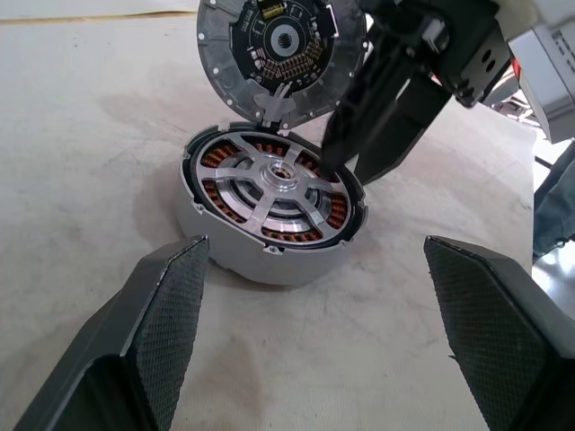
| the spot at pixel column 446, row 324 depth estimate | 9.2 centimetres. |
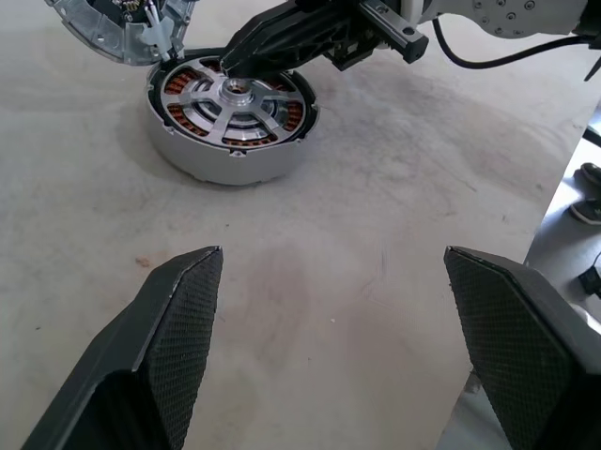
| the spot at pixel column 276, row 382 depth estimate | 14.6 centimetres. |
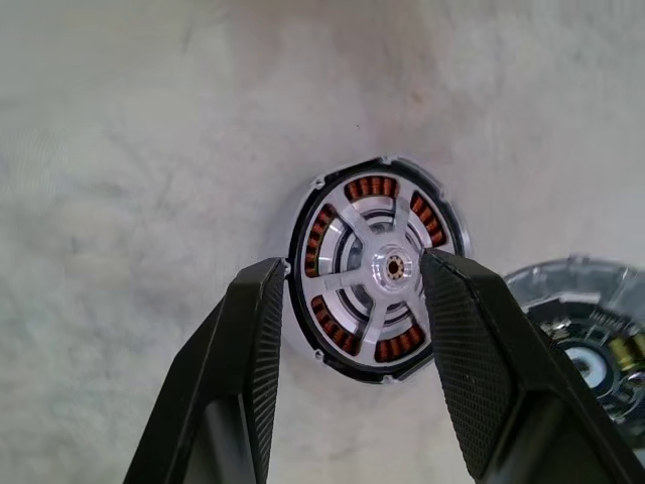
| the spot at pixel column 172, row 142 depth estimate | 15.5 centimetres. |
